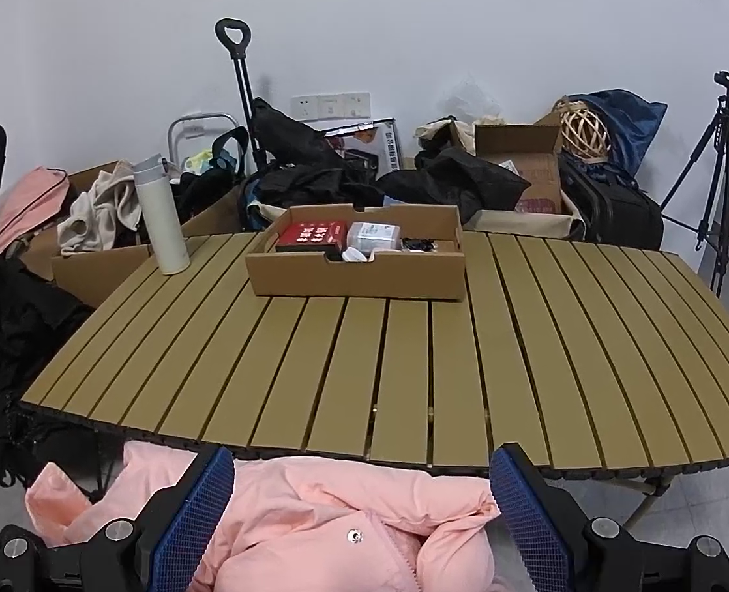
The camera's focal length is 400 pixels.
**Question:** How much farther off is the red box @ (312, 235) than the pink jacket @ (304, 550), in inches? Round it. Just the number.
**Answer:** 18

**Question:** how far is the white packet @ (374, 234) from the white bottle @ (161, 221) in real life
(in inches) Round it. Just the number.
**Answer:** 15

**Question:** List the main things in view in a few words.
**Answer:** Slatted table, cardboard boxes, bottle, pink jacket, bags, tripod, wall sockets, gripper fingers

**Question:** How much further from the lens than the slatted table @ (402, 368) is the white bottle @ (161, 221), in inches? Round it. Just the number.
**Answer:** 8

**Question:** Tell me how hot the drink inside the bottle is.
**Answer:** I can't tell the temperature of anything inside the bottle from a photo.

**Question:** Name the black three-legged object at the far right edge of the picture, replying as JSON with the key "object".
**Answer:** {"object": "tripod"}

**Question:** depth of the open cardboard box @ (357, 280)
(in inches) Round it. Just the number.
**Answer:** 22

